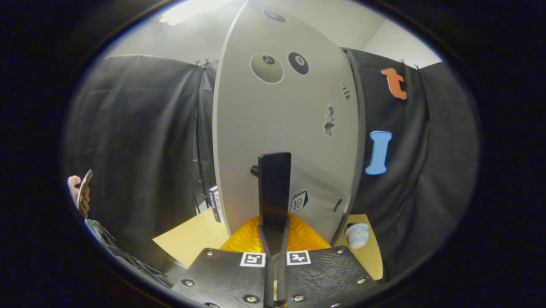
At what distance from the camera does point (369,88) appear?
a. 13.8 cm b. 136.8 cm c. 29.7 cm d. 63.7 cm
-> d. 63.7 cm
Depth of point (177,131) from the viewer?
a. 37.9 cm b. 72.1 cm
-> b. 72.1 cm
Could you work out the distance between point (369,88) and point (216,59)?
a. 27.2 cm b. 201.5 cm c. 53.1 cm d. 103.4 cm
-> d. 103.4 cm
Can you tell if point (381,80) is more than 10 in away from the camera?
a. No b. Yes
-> b. Yes
